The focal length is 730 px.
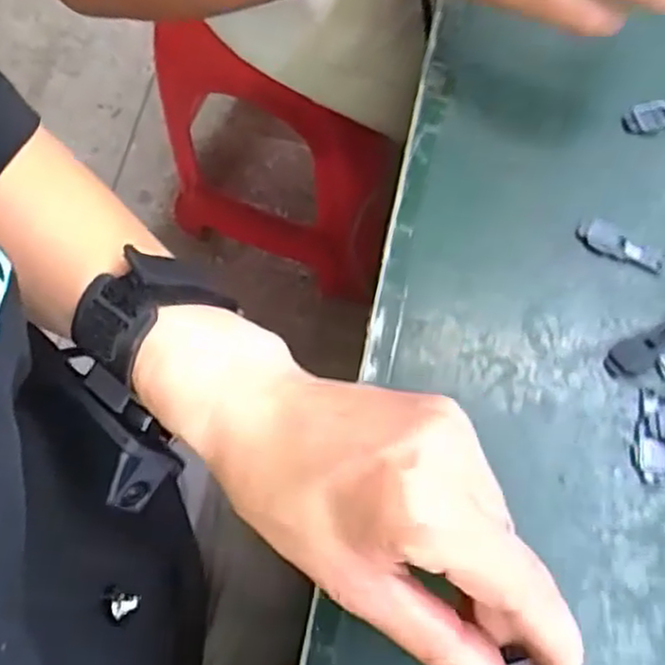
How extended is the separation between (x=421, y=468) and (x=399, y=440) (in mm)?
12

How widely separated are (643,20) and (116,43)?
106.1 cm

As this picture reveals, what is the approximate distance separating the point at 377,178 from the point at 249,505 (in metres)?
0.658

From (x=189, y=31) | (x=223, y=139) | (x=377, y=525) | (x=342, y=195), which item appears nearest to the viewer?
(x=377, y=525)

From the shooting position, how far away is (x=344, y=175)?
2.829 ft

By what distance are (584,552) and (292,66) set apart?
1.705 ft

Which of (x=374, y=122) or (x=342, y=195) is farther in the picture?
(x=342, y=195)

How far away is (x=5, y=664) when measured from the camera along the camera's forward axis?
0.217m

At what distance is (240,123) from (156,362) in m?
1.015

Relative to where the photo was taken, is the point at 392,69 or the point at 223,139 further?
the point at 223,139

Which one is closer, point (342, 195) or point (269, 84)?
point (269, 84)

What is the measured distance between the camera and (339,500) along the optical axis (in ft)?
0.724

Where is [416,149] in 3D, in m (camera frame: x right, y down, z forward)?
(0.042, -0.092, 0.363)

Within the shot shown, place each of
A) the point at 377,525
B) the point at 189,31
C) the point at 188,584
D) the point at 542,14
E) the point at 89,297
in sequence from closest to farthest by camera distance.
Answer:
the point at 377,525 < the point at 89,297 < the point at 542,14 < the point at 188,584 < the point at 189,31

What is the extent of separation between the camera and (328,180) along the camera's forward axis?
34.57 inches

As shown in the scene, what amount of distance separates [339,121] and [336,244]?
18.2 centimetres

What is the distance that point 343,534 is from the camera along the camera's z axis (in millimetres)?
224

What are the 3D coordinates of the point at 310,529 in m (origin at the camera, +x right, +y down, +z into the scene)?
(-0.007, 0.061, 0.230)

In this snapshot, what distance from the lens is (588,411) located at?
317mm

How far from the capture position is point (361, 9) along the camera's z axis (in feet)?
2.069

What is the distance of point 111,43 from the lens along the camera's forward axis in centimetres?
123.8

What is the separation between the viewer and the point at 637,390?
1.046 feet

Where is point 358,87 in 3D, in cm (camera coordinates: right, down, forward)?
(2.4, -22.7, 66.9)
